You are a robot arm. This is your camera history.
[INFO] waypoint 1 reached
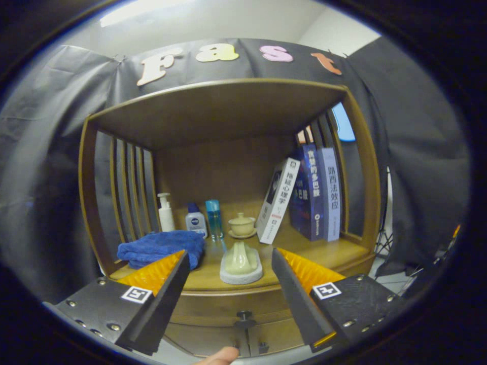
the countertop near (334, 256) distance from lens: 10.5 inches
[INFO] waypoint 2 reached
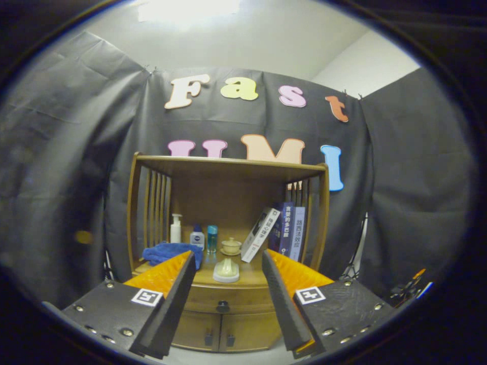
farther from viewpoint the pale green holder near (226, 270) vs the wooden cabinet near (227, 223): the wooden cabinet
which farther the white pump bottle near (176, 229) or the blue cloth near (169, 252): the white pump bottle
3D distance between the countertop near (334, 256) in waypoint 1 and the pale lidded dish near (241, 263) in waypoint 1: 7.6 inches
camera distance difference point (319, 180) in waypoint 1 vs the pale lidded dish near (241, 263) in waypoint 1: 5.0 inches
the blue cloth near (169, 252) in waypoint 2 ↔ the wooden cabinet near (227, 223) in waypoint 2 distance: 13.3 inches
